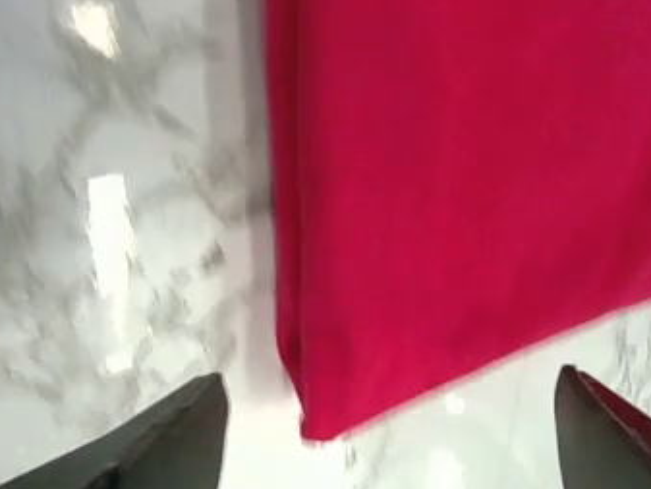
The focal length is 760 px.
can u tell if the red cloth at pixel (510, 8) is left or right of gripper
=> Right.
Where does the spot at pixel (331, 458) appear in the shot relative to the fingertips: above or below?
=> Below.
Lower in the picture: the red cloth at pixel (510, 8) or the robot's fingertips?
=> The robot's fingertips.
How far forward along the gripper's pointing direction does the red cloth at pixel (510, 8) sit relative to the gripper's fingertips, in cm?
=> 9.7 centimeters.
